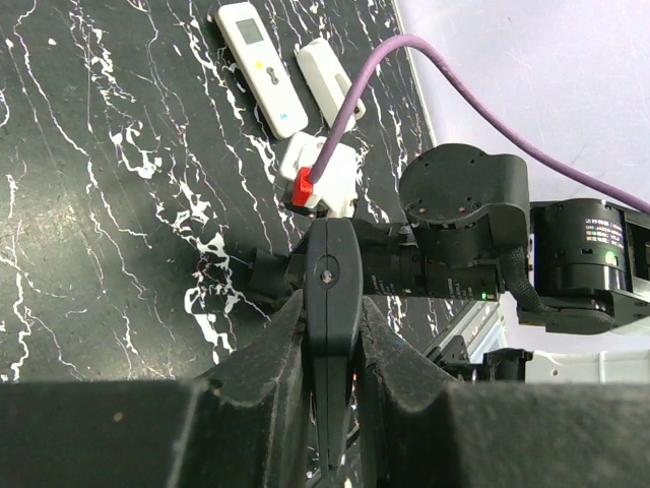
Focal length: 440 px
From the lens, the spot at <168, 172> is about 359 mm away.
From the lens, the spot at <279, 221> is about 445 mm away.
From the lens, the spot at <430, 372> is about 81 mm away.
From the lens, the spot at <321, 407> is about 115 mm away.
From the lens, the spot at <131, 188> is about 334 mm away.
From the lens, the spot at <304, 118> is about 467 mm away.
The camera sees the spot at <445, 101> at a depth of 786 mm.
